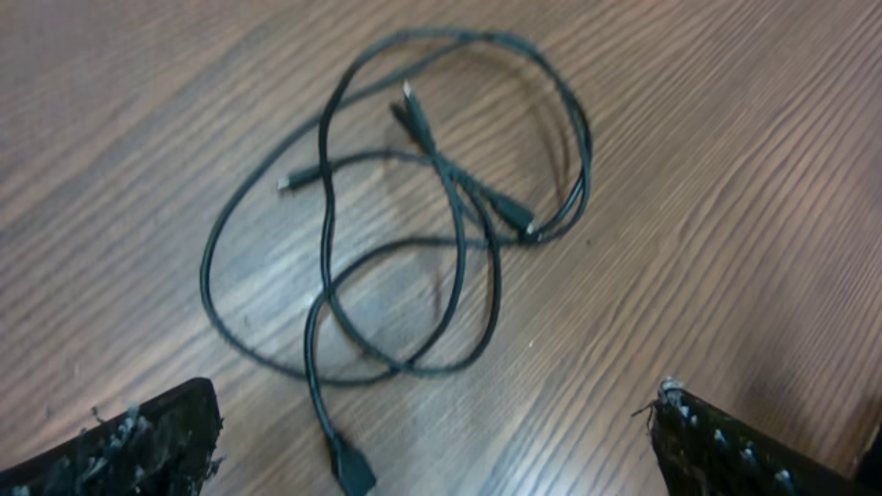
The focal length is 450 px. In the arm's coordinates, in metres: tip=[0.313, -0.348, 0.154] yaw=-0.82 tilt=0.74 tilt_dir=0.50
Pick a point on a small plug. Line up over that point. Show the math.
Small plug: pixel (353, 473)
Spot straight below the gripper: (373, 381)
Gap right in the picture: about -0.009 m
Gap up in the picture: about -0.045 m
Picture right, in the arm's axes = (cos(yaw), sin(yaw)) = (cos(-0.82), sin(-0.82)) = (0.682, -0.731)
Picture up, in the arm's axes = (-sin(yaw), cos(yaw)) = (0.731, 0.682)
Move = gap right * picture right + gap up * picture up = -0.009 * (0.682, -0.731) + (-0.045) * (0.731, 0.682) = (-0.039, -0.024) m
New position = tip + move = (0.313, -0.348) + (-0.039, -0.024) = (0.274, -0.372) m
Length of the move = sqrt((-0.039)^2 + (-0.024)^2) = 0.046 m
Lined up already (within 0.02 m)? 0.046 >= 0.02, so no
